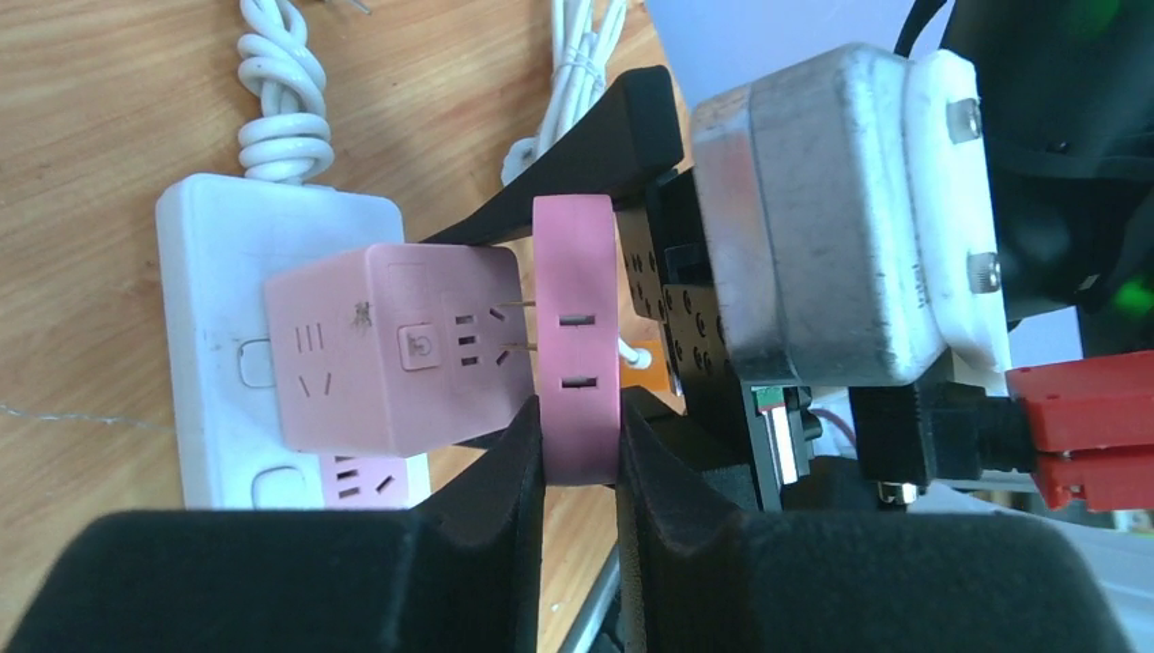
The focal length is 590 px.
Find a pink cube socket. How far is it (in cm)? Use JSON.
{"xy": [388, 347], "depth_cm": 15.7}
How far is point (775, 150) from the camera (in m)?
0.07
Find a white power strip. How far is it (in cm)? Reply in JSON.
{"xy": [218, 272], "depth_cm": 18.0}
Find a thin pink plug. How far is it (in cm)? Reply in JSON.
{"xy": [579, 272], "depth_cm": 12.0}
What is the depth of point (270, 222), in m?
0.19
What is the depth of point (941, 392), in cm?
8.0
